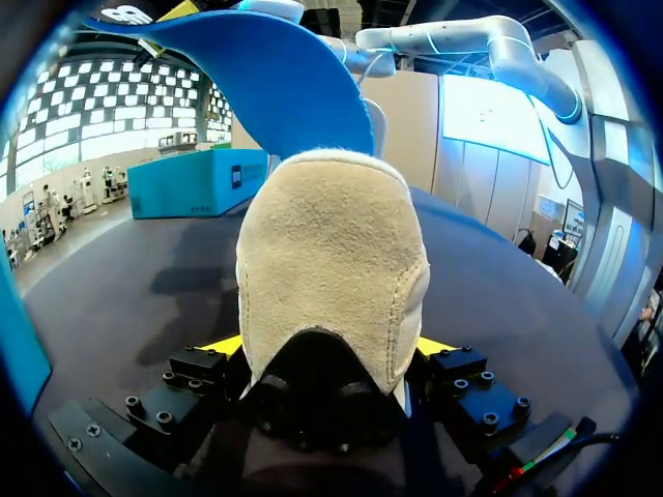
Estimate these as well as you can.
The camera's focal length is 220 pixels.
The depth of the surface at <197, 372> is 3 in.
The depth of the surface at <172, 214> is 16 in.
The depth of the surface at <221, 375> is 3 in.
